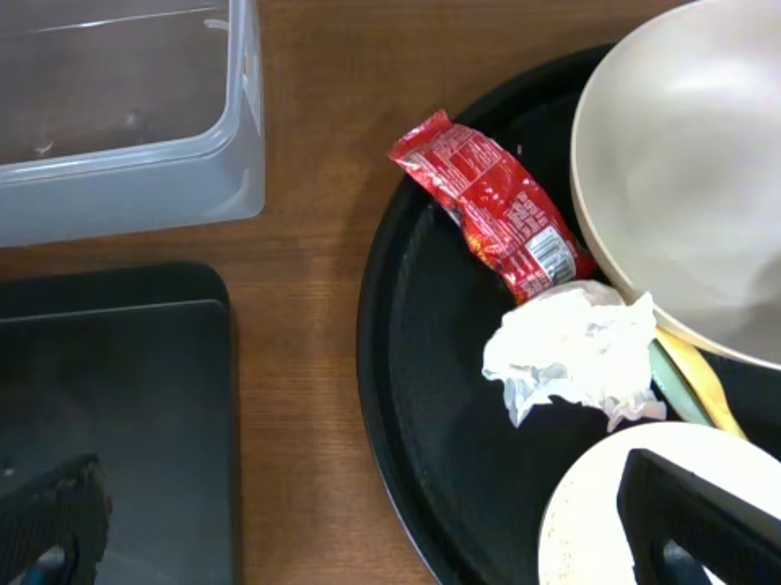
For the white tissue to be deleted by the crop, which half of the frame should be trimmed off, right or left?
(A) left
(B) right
B
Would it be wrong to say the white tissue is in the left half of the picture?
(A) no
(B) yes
B
